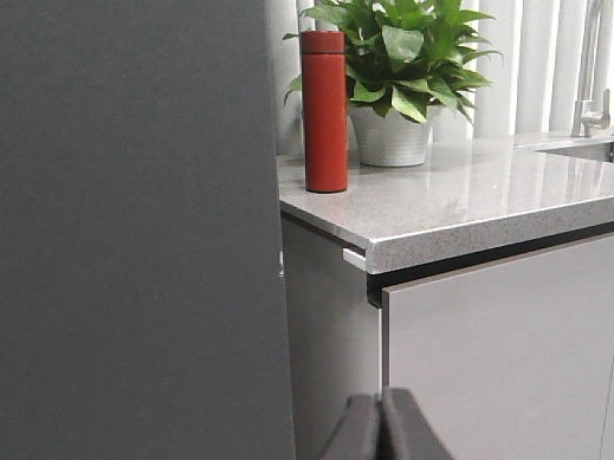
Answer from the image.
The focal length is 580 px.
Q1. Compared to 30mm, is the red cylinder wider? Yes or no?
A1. Yes.

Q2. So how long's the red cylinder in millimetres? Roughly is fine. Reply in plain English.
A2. About 236mm, I think.

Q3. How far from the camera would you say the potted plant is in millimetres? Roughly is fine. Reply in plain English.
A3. Depth: 985mm.

